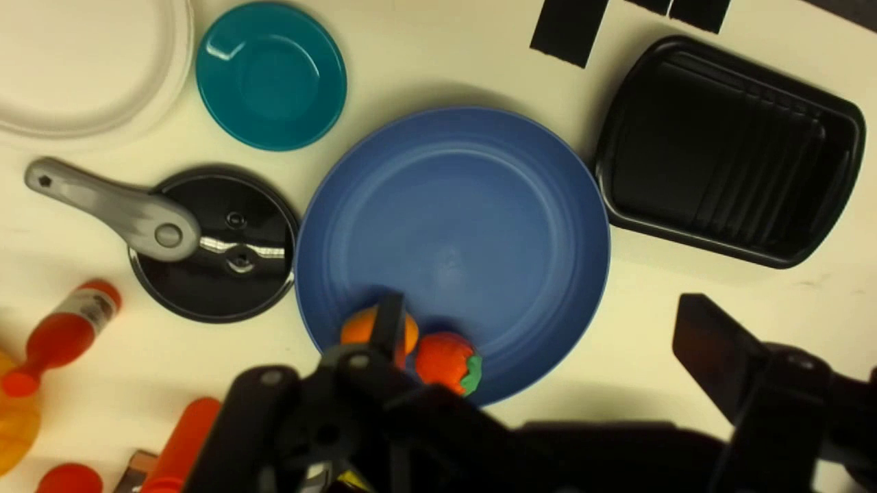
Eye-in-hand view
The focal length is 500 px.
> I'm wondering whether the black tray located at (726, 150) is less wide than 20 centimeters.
yes
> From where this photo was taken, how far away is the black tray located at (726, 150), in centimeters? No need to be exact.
Somewhere near 45 centimeters.
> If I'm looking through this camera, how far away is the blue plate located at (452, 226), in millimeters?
Estimated at 411 millimeters.
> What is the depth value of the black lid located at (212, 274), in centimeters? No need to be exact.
Somewhere near 38 centimeters.
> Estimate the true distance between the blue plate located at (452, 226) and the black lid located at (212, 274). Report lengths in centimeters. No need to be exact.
Approximately 19 centimeters.
